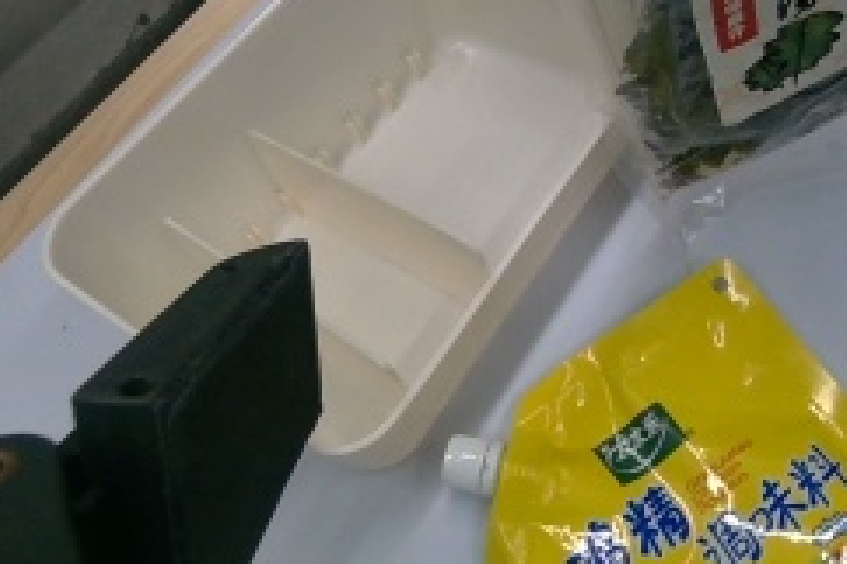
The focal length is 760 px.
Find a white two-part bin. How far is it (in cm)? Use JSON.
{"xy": [383, 131], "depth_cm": 39.4}
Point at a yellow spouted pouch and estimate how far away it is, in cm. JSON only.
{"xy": [719, 527], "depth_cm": 26.6}
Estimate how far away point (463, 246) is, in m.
0.281
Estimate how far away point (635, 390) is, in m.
0.294
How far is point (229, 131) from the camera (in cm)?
32.3
